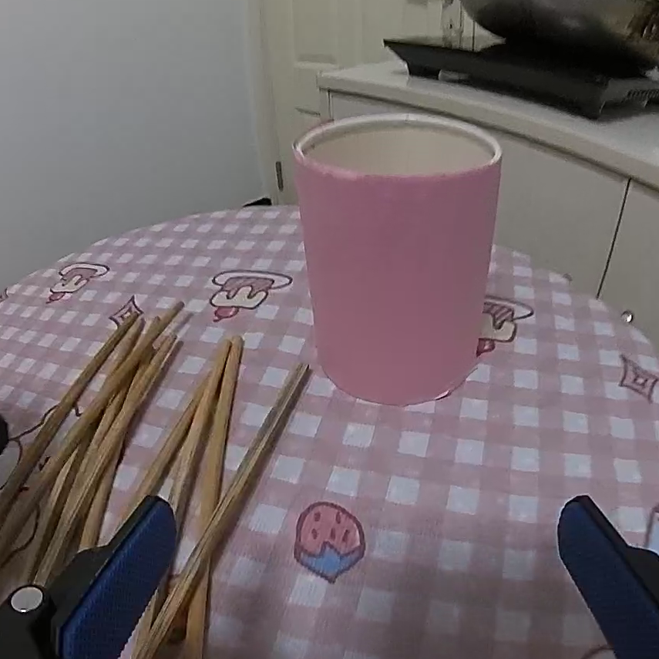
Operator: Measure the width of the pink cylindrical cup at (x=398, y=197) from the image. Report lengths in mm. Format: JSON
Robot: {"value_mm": 80}
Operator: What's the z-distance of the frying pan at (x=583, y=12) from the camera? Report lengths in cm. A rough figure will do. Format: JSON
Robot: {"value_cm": 34}
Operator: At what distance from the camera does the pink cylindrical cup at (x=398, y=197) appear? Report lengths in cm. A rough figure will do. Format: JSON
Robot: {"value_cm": 16}
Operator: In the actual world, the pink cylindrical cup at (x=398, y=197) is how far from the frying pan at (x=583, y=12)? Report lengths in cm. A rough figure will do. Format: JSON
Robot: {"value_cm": 40}
